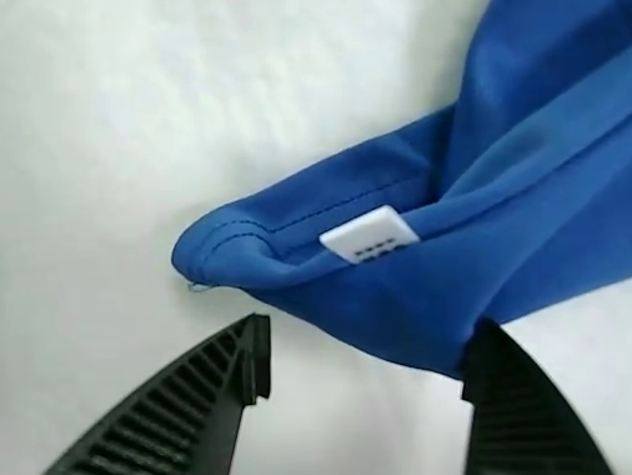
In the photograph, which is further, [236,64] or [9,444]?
[9,444]

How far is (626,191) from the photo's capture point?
12.8 cm

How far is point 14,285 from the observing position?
174 millimetres

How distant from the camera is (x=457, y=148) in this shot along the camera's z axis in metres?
0.136

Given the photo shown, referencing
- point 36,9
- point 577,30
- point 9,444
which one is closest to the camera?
point 577,30

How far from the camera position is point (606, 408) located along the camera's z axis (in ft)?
0.510

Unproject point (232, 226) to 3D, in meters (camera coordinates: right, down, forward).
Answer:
(-0.022, -0.003, 0.147)

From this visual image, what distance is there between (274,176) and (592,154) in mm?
76

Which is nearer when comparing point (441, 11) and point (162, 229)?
point (441, 11)

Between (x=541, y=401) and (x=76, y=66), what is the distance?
0.139 m

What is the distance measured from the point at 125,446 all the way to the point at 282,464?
0.098 metres

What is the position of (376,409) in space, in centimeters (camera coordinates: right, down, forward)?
(1.8, 5.1, 16.6)

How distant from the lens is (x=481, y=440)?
9.1cm

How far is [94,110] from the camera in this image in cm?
15.5

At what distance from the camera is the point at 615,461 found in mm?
159

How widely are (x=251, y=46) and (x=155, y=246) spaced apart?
0.205 ft

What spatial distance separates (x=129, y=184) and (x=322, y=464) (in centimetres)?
10.3

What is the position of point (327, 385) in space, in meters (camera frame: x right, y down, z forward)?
(0.004, 0.044, 0.167)

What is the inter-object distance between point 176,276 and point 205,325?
17 millimetres

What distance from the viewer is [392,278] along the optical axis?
128mm

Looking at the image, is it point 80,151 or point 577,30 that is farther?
point 80,151

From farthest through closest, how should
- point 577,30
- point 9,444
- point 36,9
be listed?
point 9,444, point 36,9, point 577,30

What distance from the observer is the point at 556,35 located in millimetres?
128
